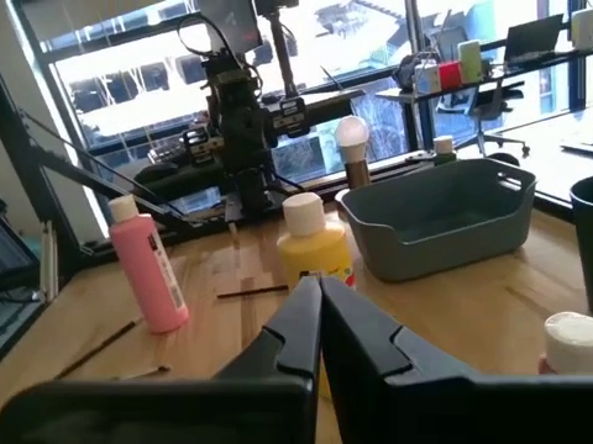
**Question:** After turning the image 90 degrees counterclockwise, is the pink bottle at (137, 244) below or above the tall yellow squeeze bottle at (313, 244)?
1: below
2: above
**Answer:** 1: below

**Question:** In a depth map from this camera where larger values mean farther, would the tall yellow squeeze bottle at (313, 244) have a smaller value than the pink bottle at (137, 244)?
1: yes
2: no
**Answer:** 1: yes

**Question:** To get the pink bottle at (137, 244) more centred, should the arm rotate the camera a bit right?
1: no
2: yes
**Answer:** 1: no

**Question:** If the tall yellow squeeze bottle at (313, 244) gets picked up only if it is not closer to the camera than the pink bottle at (137, 244), does the tall yellow squeeze bottle at (313, 244) get picked up?
1: no
2: yes
**Answer:** 1: no

